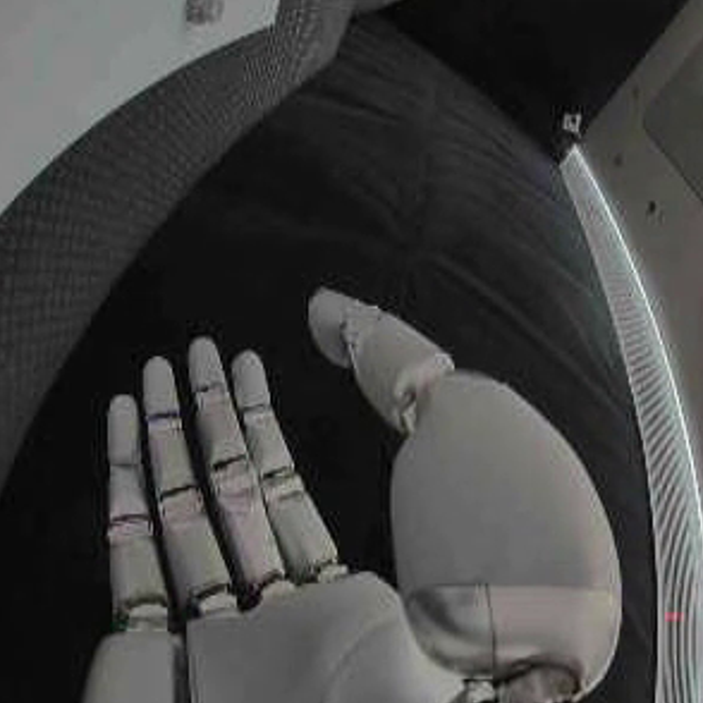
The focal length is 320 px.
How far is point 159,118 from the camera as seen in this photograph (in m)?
0.20

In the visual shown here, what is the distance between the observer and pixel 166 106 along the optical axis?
0.20 m

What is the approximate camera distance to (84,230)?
16.6cm

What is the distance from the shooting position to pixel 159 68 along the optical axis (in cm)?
16.6

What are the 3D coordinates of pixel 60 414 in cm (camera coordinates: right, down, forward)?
(-21.6, 3.2, 17.9)

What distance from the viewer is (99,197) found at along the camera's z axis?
6.63 inches

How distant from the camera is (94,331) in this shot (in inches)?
8.38

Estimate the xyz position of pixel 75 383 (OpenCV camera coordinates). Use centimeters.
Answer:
(-21.2, 1.4, 19.3)

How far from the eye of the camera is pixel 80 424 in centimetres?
18.5

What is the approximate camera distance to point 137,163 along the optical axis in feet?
0.64

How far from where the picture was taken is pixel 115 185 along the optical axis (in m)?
0.18
